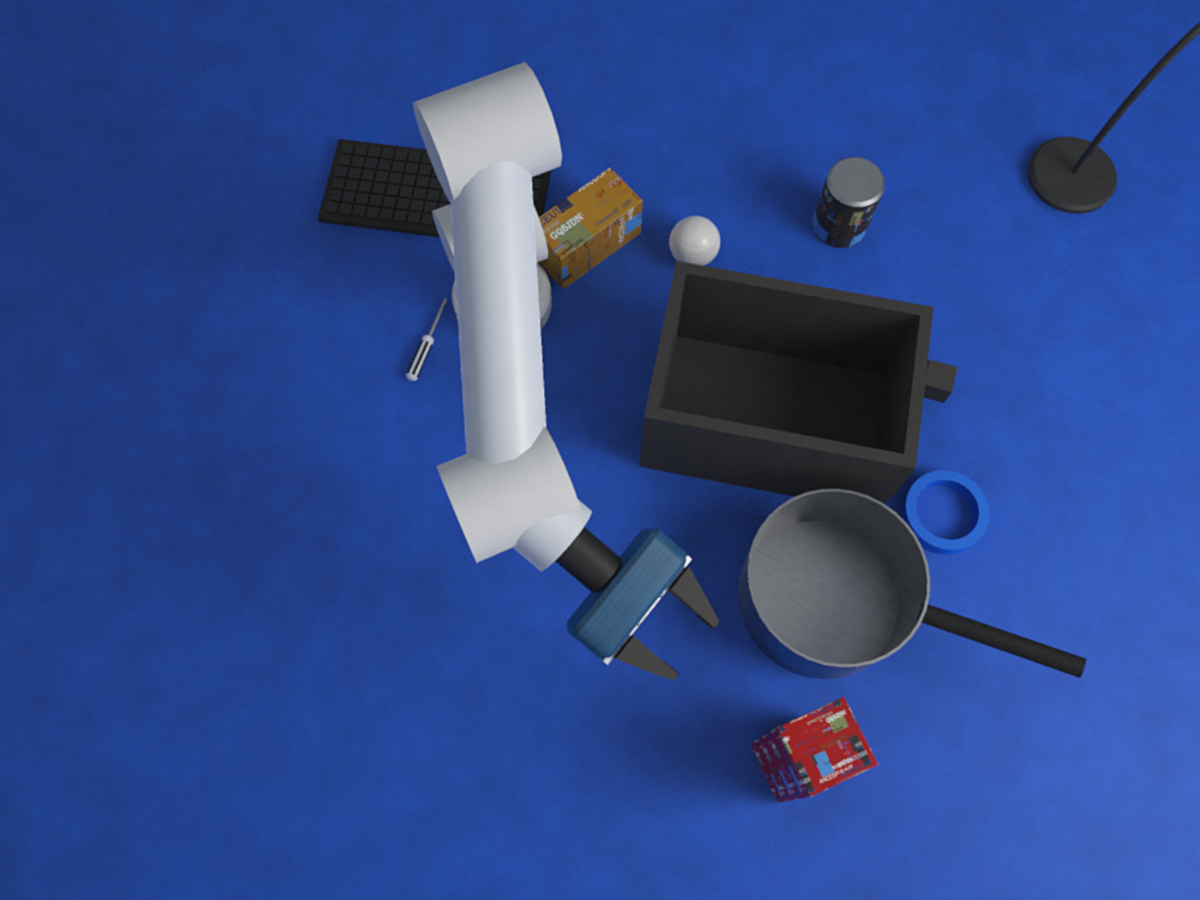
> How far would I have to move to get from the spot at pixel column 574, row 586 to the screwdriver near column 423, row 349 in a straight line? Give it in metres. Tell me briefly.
~0.37 m
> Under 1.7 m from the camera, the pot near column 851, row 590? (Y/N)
Y
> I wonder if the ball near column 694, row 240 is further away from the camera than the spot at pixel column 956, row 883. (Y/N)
Y
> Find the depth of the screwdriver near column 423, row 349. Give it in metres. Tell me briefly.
Roughly 1.38 m.
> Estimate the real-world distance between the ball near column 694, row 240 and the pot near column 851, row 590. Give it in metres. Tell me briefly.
About 0.48 m, straight-line.
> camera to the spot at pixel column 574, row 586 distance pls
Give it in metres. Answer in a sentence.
It's 1.29 m away.
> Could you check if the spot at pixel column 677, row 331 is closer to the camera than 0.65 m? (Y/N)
N
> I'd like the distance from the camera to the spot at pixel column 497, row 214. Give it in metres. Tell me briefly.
About 0.95 m.
